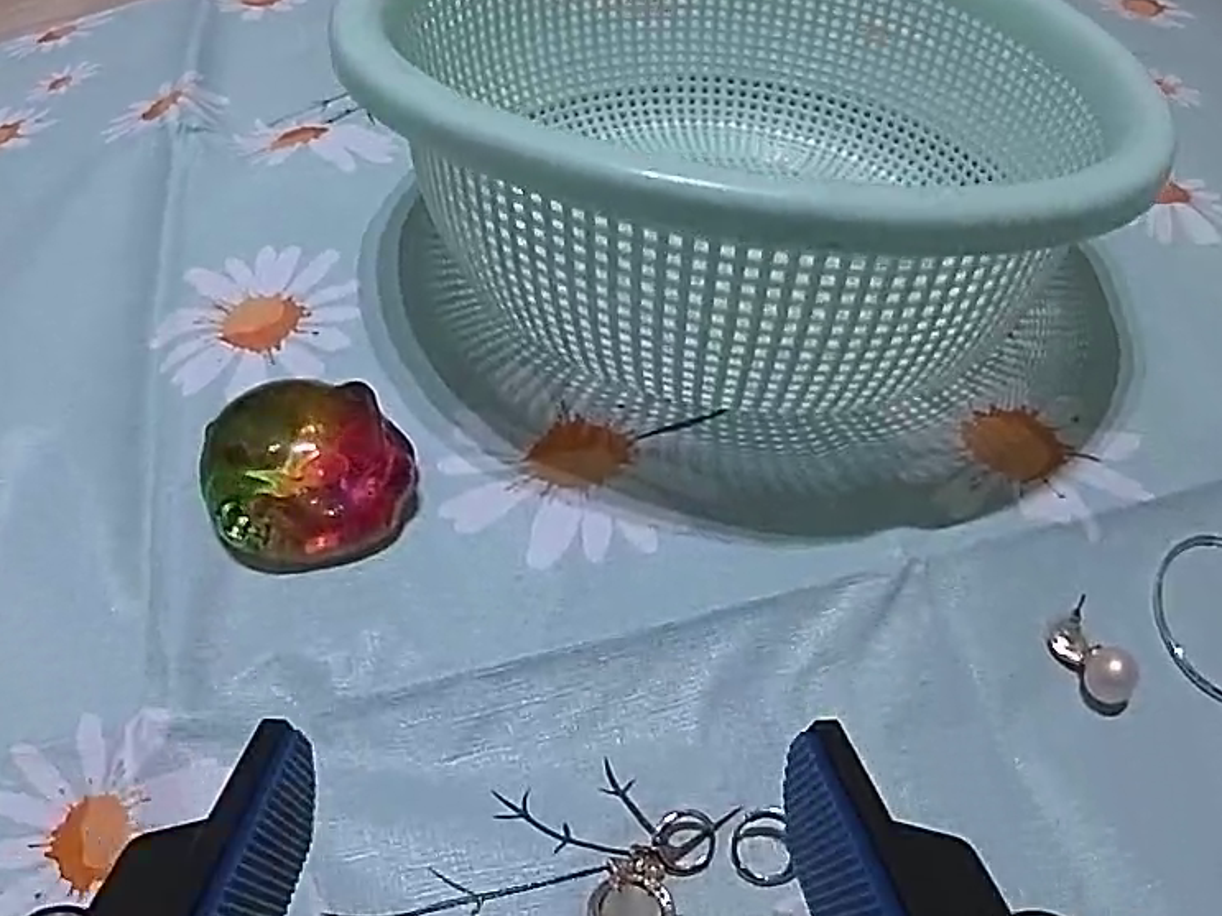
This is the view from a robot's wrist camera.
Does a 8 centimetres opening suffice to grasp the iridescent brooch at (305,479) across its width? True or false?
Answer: True
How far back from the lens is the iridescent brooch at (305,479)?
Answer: 20.0 centimetres
